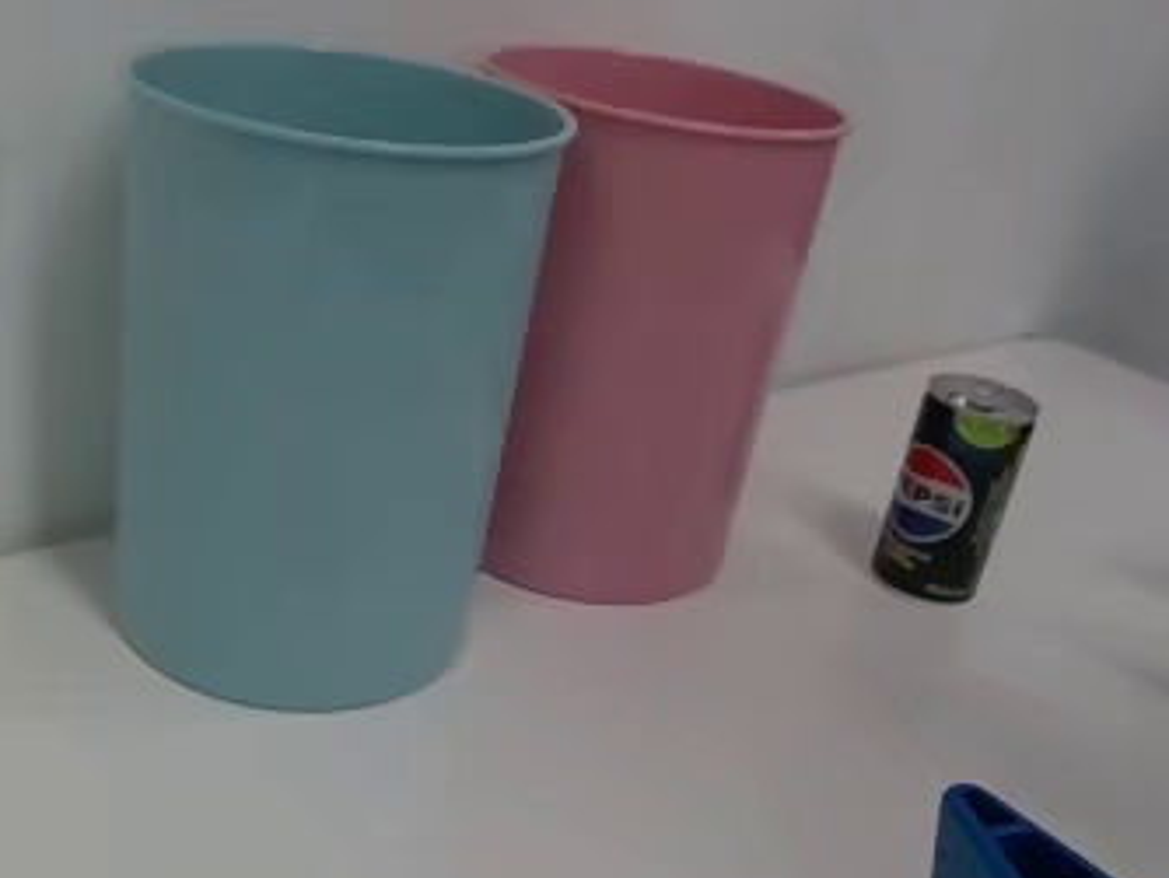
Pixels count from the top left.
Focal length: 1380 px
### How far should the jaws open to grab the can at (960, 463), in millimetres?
50 mm

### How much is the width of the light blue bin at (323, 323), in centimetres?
14 cm

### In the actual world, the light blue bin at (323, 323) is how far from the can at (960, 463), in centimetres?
33 cm

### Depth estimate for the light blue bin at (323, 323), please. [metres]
0.45 m

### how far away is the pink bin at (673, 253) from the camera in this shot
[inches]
22 in

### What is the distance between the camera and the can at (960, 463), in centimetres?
63 cm

